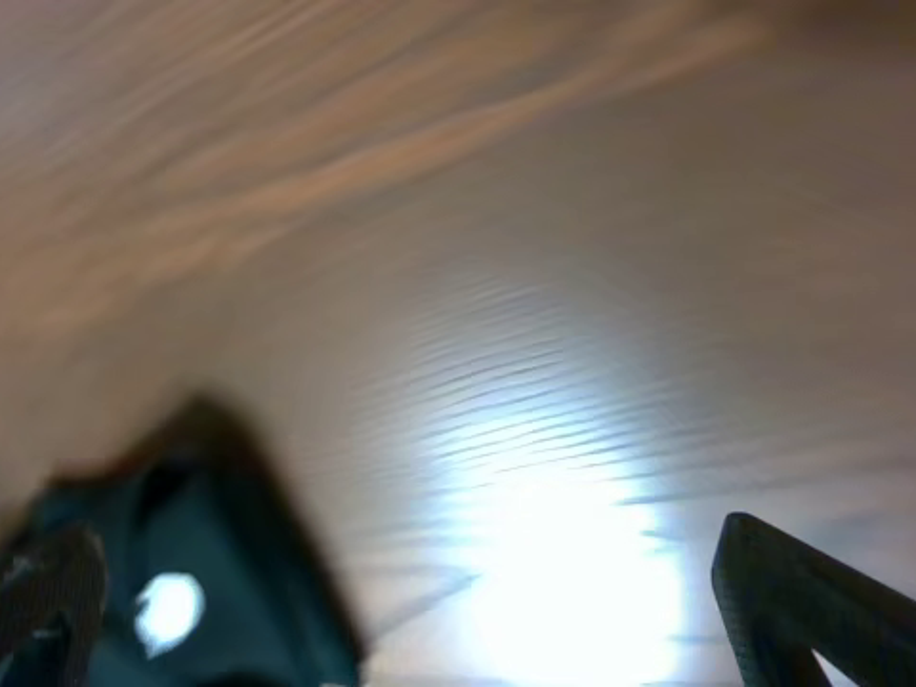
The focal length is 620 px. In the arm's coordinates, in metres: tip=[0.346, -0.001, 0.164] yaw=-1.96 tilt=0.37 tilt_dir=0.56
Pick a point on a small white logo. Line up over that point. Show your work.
Small white logo: at (170, 600)
Spot straight below the gripper: (535, 339)
Offset right in the picture: about -0.180 m
Offset up in the picture: about -0.149 m
Picture right, in the arm's axes = (cos(yaw), sin(yaw)) = (cos(-1.96), sin(-1.96)) = (-0.379, -0.925)
Picture up, in the arm's axes = (-sin(yaw), cos(yaw)) = (0.925, -0.379)
Move = offset right * picture right + offset up * picture up = -0.180 * (-0.379, -0.925) + (-0.149) * (0.925, -0.379) = (-0.070, 0.223) m
New position = tip + move = (0.346, -0.001) + (-0.070, 0.223) = (0.276, 0.222) m
Distance to move = sqrt((-0.070)^2 + 0.223^2) = 0.234 m
Lined up before moving (within 0.02 m)? 0.234 >= 0.02, so no
